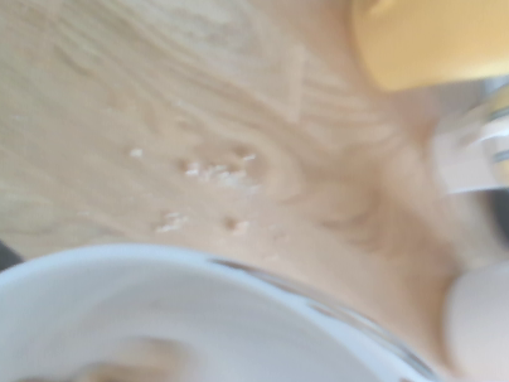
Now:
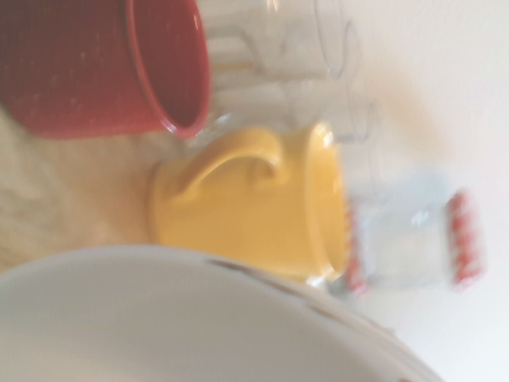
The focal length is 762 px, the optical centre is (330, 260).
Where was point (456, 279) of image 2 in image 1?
out of view
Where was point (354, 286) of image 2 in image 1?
out of view
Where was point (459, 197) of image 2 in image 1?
out of view
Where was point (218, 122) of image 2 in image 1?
out of view
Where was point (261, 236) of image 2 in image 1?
[464, 29]
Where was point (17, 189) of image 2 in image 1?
[205, 14]
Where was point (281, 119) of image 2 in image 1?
out of view
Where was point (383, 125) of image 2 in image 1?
out of view
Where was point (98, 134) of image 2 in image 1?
out of view
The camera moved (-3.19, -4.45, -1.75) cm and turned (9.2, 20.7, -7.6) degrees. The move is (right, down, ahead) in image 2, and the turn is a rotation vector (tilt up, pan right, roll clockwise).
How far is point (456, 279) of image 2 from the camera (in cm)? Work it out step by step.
Match in image 1: out of view, so can't triangulate
Estimated depth ≈ 66.7 cm
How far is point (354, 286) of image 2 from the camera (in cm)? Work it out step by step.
Match in image 1: out of view, so can't triangulate
Estimated depth ≈ 68.7 cm
